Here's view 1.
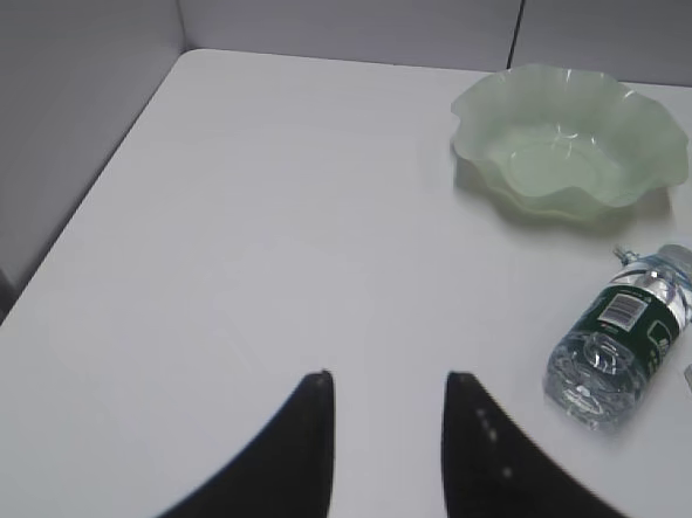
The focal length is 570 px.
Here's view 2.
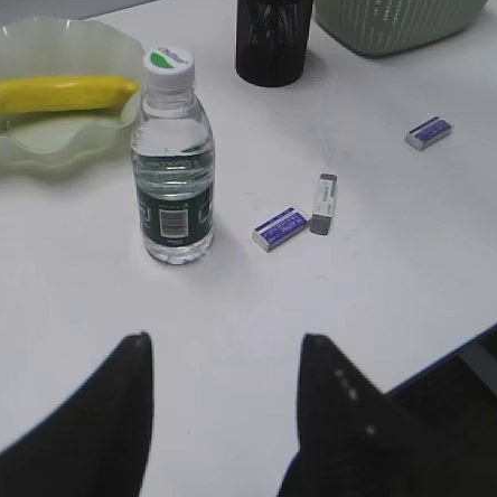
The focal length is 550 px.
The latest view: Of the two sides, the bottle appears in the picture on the left.
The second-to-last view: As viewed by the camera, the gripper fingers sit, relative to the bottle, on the left.
